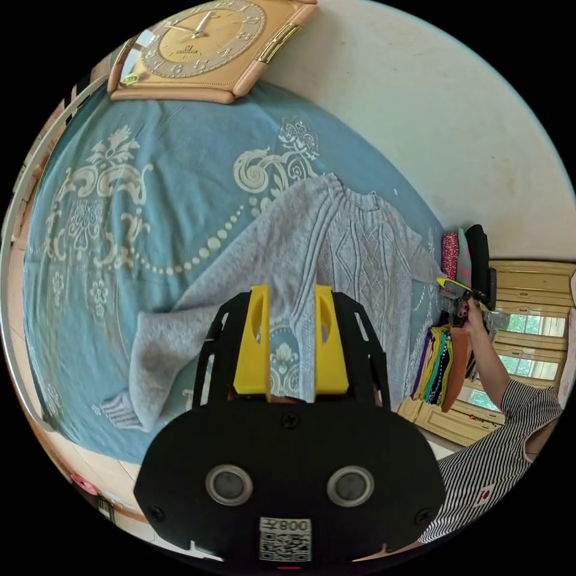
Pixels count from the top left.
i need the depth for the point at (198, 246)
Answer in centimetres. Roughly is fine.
23 centimetres.
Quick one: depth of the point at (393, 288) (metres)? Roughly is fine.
0.46 metres.
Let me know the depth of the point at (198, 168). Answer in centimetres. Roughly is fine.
21 centimetres.
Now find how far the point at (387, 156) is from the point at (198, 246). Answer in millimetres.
718 millimetres.
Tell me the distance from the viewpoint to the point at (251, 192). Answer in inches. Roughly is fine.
10 inches.
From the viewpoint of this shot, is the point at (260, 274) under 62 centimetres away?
Yes.
